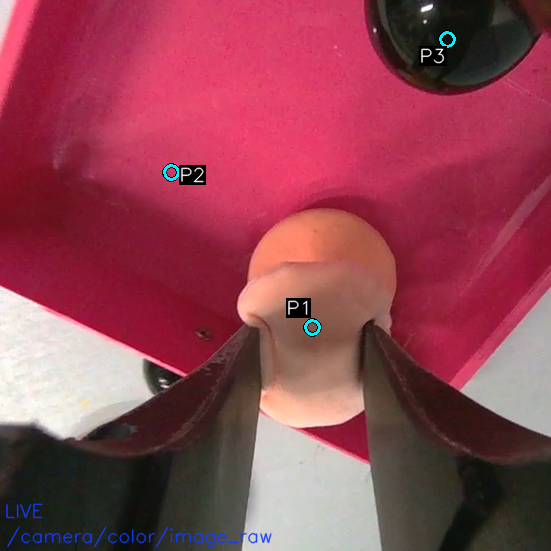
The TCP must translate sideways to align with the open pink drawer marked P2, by 49 millimeters left.
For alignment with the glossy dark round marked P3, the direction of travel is right.
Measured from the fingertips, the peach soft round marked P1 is 7 millimeters away.
